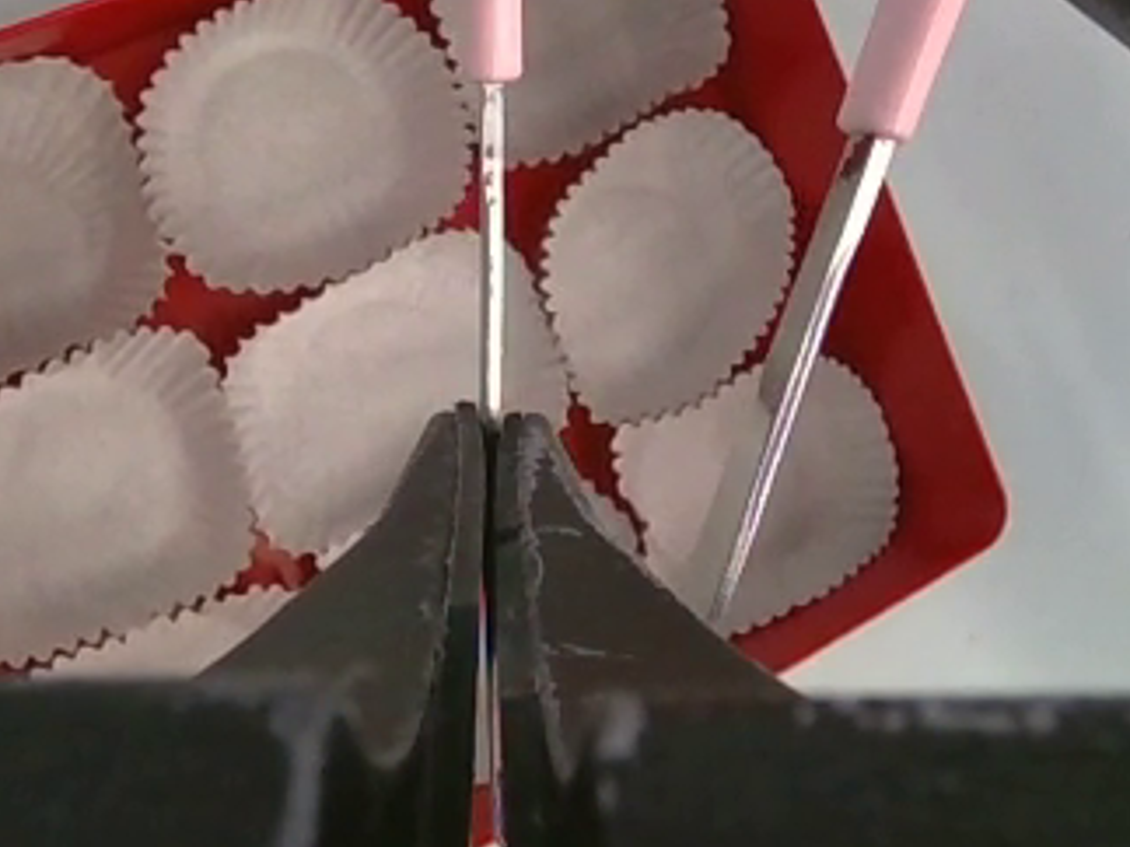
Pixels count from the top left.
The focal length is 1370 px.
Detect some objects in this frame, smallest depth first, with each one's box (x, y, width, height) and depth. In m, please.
white paper liner: [227, 231, 340, 325], 0.332 m
white paper liner: [542, 108, 252, 316], 0.361 m
white paper liner: [616, 357, 283, 277], 0.374 m

